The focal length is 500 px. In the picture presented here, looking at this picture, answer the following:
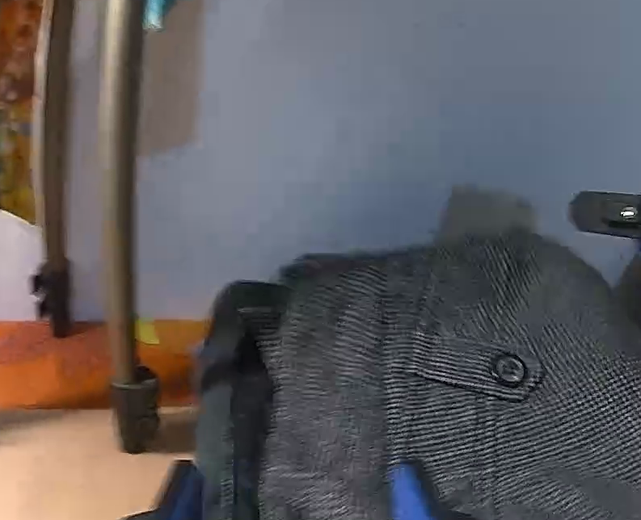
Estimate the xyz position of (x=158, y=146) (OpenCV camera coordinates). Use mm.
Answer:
(-95, -70, 282)

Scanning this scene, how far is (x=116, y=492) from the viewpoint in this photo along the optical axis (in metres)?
0.212

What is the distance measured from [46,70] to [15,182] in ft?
0.206

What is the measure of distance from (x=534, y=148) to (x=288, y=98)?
20.3cm

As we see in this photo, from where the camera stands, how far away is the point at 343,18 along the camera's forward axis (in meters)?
0.272

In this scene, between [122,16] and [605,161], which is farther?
[605,161]

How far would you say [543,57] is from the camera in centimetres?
32.1

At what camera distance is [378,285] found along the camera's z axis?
0.238 metres

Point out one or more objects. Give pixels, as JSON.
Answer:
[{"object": "buttoned back pocket", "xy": [508, 367]}, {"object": "dark grey pants", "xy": [471, 420]}]

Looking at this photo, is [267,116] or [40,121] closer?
[40,121]

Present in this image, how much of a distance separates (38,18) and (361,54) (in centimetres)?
18.4

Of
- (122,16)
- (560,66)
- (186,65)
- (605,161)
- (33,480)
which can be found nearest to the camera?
(122,16)

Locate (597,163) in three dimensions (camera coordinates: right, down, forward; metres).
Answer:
(0.247, -0.096, 0.393)

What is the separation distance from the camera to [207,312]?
35.5cm

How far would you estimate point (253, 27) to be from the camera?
0.854 feet

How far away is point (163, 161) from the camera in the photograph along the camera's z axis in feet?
0.945

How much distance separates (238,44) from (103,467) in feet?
0.795

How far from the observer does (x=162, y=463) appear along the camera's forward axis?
23.5 cm
